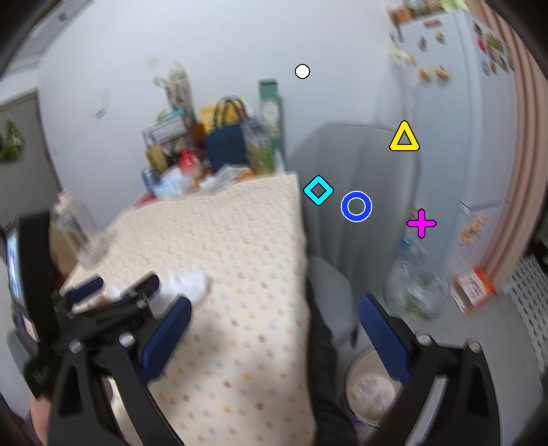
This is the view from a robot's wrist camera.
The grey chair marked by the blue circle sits 55.2 cm from the camera.
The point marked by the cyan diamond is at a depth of 66.5 cm.
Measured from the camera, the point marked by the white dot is 78.6 cm away.
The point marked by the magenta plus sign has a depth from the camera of 96.6 cm.
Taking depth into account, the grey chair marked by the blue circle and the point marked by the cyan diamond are 15.7 cm apart.
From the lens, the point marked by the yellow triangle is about 39.2 cm away.
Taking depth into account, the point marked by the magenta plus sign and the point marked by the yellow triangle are 78.7 cm apart.
